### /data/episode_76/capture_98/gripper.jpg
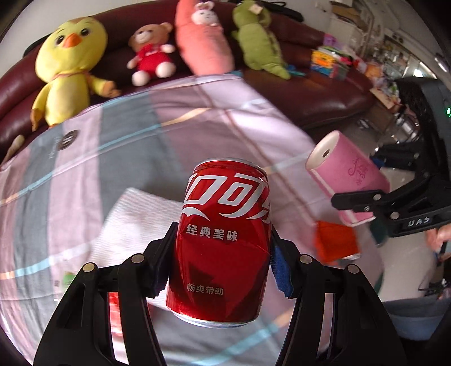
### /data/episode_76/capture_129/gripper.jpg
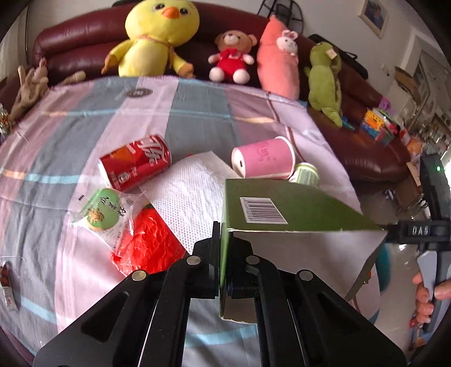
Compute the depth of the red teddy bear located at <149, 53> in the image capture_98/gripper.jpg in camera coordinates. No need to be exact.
~21 in
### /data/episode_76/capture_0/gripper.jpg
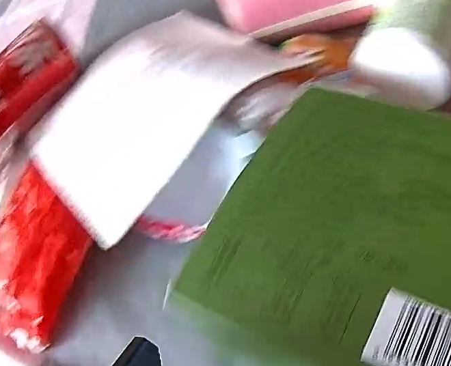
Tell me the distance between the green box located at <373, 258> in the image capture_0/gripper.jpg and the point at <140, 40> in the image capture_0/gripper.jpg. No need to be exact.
~8 in
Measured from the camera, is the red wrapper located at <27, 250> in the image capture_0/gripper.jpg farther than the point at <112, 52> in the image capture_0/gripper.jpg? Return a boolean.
false
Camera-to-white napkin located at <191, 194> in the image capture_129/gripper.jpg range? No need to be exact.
~8 in
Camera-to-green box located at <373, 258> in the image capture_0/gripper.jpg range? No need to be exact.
~4 in
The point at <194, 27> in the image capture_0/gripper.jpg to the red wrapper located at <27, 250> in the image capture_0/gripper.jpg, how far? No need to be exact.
~6 in
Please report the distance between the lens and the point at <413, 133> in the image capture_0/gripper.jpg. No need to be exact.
~5 in
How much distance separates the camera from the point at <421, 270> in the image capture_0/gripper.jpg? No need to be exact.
~4 in
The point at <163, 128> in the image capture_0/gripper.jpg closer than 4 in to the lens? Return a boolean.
false
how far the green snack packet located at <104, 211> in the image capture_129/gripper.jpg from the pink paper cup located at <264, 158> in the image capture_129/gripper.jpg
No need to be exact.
~9 in
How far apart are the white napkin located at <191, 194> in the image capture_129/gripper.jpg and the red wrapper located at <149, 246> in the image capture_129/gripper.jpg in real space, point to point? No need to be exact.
~3 in
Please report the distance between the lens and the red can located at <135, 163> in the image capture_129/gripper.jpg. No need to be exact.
~8 in
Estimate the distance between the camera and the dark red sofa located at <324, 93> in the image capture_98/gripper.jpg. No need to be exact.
~30 in
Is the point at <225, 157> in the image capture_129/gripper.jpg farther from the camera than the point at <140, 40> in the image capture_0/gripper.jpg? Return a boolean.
true
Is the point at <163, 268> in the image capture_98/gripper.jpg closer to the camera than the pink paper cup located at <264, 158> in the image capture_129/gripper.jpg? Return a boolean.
true
